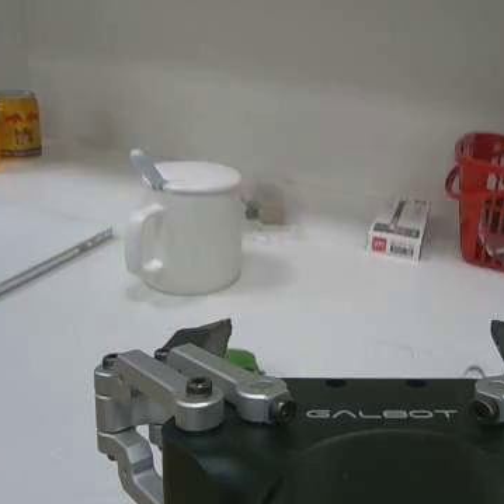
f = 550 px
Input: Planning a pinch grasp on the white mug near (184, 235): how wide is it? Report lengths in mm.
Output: 99 millimeters
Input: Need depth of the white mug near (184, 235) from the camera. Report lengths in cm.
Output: 44.7 centimeters
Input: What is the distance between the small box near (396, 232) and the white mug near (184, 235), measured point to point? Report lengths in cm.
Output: 23.6 centimeters
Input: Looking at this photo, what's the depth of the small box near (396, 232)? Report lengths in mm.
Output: 590 millimeters
